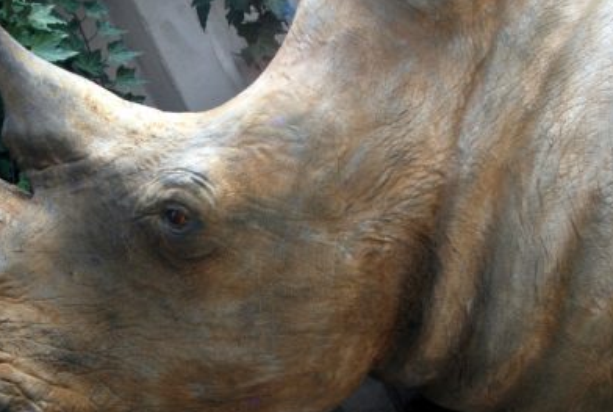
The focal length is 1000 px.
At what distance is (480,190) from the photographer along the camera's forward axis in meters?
1.35

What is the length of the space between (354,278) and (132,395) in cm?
34

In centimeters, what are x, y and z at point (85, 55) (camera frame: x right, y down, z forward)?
(-55, -38, 256)

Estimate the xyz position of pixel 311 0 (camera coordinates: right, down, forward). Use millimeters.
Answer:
(8, -289, 1427)

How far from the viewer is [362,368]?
144 cm

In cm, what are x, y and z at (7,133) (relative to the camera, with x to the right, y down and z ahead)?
(-40, -9, 135)

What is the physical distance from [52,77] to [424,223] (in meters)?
0.53

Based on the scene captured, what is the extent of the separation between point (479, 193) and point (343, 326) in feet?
0.86

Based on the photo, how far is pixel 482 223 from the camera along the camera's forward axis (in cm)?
136

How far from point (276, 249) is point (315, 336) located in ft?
0.44

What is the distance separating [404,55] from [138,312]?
0.50m

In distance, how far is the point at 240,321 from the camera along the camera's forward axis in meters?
1.34

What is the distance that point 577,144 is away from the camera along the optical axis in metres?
1.30

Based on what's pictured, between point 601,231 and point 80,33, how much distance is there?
1757 mm

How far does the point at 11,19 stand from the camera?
236 cm

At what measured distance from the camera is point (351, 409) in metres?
2.95

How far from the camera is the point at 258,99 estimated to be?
1.36m

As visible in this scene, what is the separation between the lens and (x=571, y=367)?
1.37 metres
